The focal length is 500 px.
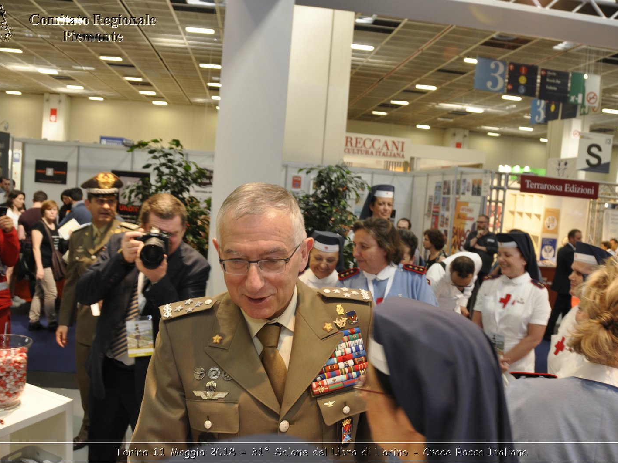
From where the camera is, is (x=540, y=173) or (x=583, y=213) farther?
(x=540, y=173)

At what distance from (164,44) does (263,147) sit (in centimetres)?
845

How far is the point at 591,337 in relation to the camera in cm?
129

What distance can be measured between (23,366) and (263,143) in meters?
2.22

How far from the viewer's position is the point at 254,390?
1238mm

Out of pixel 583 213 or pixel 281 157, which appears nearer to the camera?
pixel 281 157

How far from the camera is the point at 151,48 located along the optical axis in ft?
37.0

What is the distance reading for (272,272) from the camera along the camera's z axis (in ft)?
4.13

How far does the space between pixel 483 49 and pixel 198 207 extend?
9.24 m

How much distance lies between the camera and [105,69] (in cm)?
1351

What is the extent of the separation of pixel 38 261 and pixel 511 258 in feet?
17.1

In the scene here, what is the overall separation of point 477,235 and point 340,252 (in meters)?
5.00

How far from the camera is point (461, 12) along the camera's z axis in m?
4.57

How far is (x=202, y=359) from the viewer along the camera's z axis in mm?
1269

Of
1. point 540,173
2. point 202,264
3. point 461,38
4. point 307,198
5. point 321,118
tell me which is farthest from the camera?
point 540,173

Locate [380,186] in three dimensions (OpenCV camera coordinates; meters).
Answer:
(0.73, -0.46, 5.08)

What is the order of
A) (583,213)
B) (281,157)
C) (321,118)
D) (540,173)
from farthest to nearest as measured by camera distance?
(540,173) > (583,213) > (321,118) > (281,157)

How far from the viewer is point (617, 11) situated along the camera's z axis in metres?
4.92

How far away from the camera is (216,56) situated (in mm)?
12213

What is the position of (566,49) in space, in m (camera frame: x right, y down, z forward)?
(5.66, -4.01, 10.88)

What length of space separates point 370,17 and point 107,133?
13494 mm

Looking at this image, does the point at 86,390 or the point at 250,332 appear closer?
the point at 250,332

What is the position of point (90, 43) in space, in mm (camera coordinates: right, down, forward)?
(-4319, -3710, 10017)
